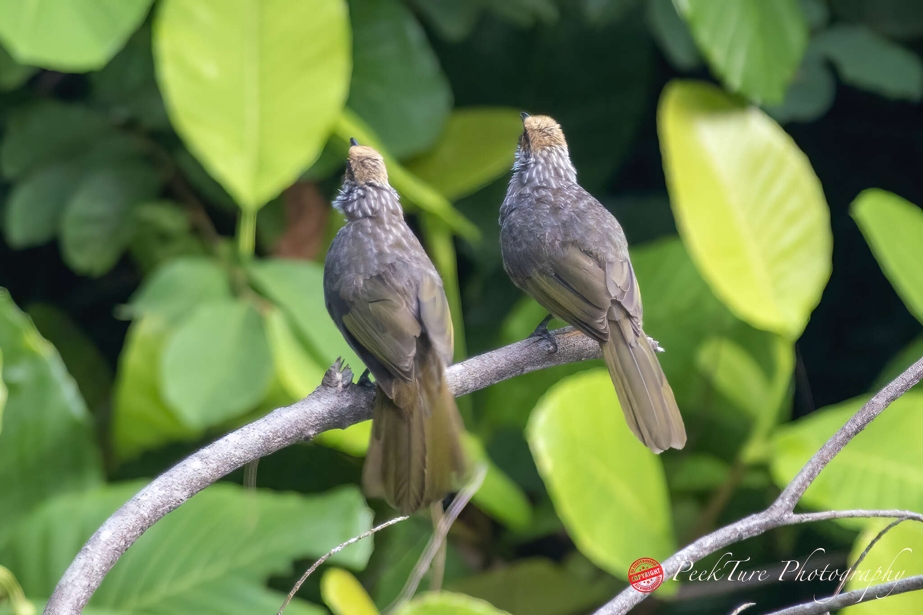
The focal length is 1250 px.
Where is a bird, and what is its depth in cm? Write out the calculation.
Location: (396, 338)
Endpoints: (354, 139), (427, 504)
Size in pixels = √((427 - 354)² + (504 - 139)²) = 372 px
True size ≈ 20.5 cm
Distance from the camera = focal length · true size / size in pixels = 1250 · 20.5 / 372 = 68.9 cm
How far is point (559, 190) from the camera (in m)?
0.721
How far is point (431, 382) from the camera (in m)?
0.703
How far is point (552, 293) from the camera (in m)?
0.754
